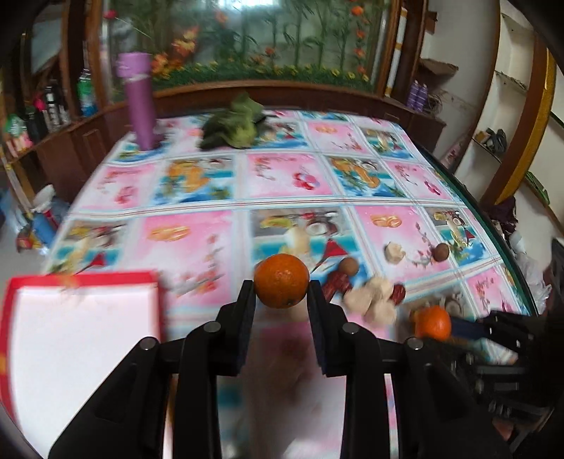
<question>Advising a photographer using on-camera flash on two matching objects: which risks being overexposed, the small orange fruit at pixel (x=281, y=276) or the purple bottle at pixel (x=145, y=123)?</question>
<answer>the small orange fruit</answer>
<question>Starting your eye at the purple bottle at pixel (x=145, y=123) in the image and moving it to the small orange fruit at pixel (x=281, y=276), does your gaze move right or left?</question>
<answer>right</answer>
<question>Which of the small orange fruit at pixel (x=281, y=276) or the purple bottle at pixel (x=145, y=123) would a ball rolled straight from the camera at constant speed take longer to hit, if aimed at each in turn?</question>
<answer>the purple bottle</answer>
